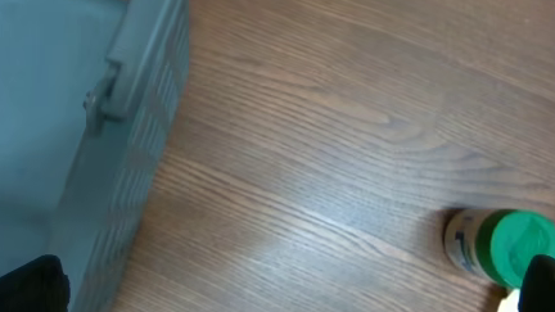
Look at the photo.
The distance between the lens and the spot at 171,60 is 12 in.
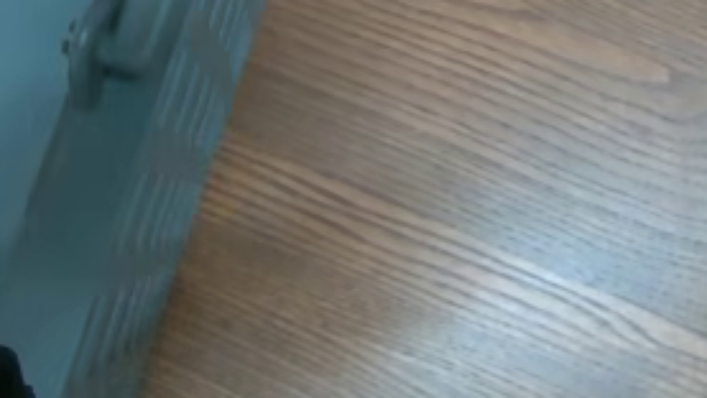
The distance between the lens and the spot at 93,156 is 6 in.
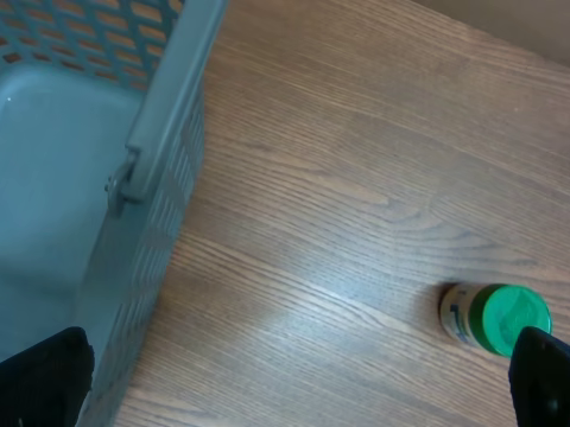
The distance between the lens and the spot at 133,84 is 16 in.
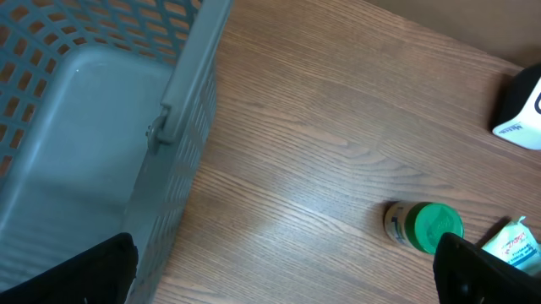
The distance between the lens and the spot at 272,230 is 16 in.
